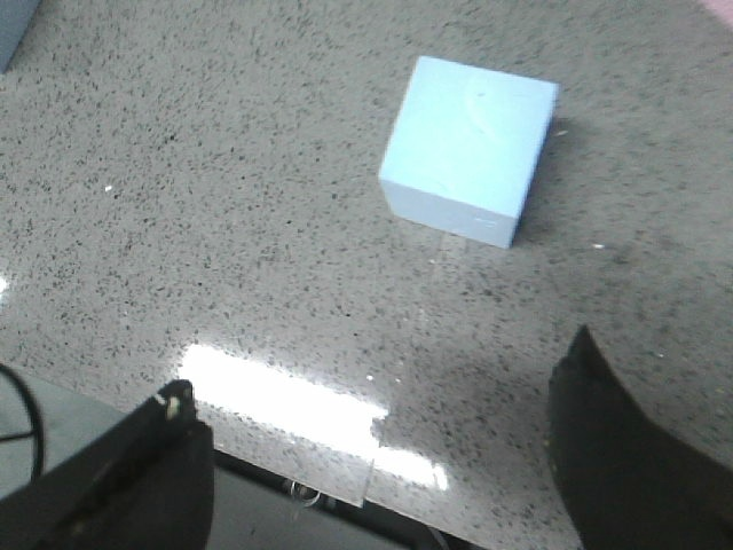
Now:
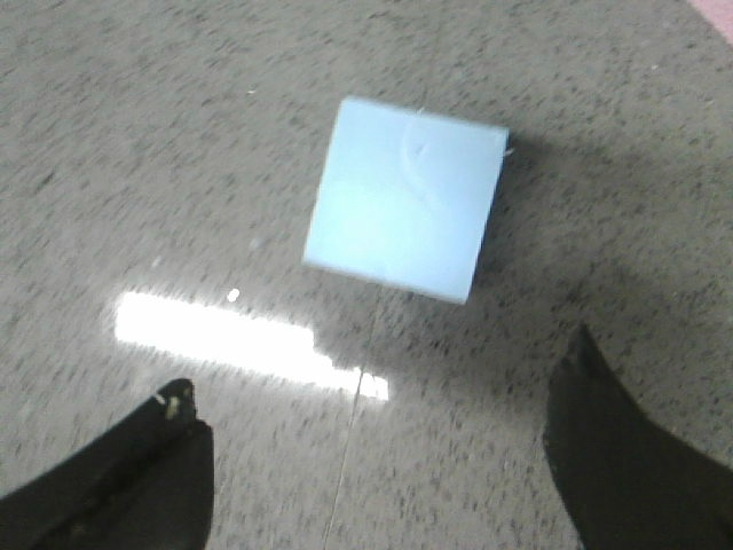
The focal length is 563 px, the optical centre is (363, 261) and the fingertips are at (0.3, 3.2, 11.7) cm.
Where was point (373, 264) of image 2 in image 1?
[436, 183]
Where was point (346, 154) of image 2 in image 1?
[420, 93]
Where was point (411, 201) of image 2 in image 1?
[471, 135]
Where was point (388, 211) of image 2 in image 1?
[452, 141]
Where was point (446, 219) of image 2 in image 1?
[500, 150]
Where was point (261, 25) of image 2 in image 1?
[356, 29]
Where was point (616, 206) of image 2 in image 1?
[661, 182]
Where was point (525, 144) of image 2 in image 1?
[576, 127]
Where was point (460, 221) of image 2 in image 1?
[513, 153]
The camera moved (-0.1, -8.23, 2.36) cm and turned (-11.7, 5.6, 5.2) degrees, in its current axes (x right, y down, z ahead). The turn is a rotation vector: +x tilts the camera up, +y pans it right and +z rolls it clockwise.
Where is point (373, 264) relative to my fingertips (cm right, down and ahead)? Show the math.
Match in image 1: (436, 183)
Lens distortion: small
Corrected for the turn = (436, 183) rotated by (11.7, -5.6, -5.2) degrees = (370, 58)
Parallax in y = 58 - 264 = -206 px
Pixels from centre = 58 - 261 = -203 px
Depth = (focal length · move down - pixels from centre · move ahead) / parallax = (563 · (-8.23) - (-203) · 2.36) / (-206) = (-4633.49 - (-479.08)) / (-206) = -4154.41 / (-206) = 20.2 cm
Right of the camera = (x - centre x) · depth / focal length = (373 - 363) · 20.2 / 563 = 0.4 cm
Down from the camera = (y - centre y) · depth / focal length = (264 - 261) · 20.2 / 563 = 0.1 cm
Offset = (right, down, depth) - fingertips = (0.4, 0.1, 20.2) - (0.3, 3.2, 11.7) = (0.1, -3.1, 8.5) cm
Between the fingers? no
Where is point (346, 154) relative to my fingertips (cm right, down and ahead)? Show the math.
Match in image 1: (420, 93)
Lens distortion: small
Corrected for the turn = (420, 93) rotated by (11.7, -5.6, -5.2) degrees = (345, -44)
Parallax in y = -44 - 154 = -198 px
Pixels from centre = -44 - 261 = -305 px
Depth = (focal length · move down - pixels from centre · move ahead) / parallax = (563 · (-8.23) - (-305) · 2.36) / (-198) = (-4633.49 - (-719.8)) / (-198) = -3913.69 / (-198) = 19.8 cm
Right of the camera = (x - centre x) · depth / focal length = (346 - 363) · 19.8 / 563 = -0.6 cm
Down from the camera = (y - centre y) · depth / focal length = (154 - 261) · 19.8 / 563 = -3.8 cm
Offset = (right, down, depth) - fingertips = (-0.6, -3.8, 19.8) - (0.3, 3.2, 11.7) = (-0.9, -7.0, 8.1) cm
Between the fingers? no
